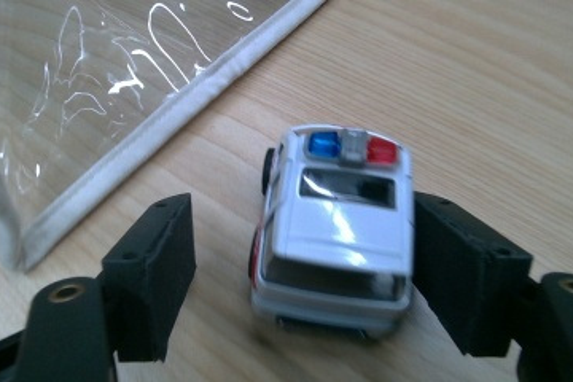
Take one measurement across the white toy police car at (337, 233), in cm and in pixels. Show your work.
True size ≈ 5.1 cm
Endpoints: (323, 324), (354, 129)
Size in the image = √((354 - 323)² + (324 - 129)²) = 197 px
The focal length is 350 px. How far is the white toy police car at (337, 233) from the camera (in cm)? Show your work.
Depth = focal length × true size / size in the image = 350 × 5.1 / 197 = 9.1 cm
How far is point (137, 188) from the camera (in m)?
0.12
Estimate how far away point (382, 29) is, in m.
0.17
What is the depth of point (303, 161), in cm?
8.1
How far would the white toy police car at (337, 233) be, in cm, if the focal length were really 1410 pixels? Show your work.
Depth = focal length × true size / size in the image = 1410 × 5.1 / 197 = 36.5 cm
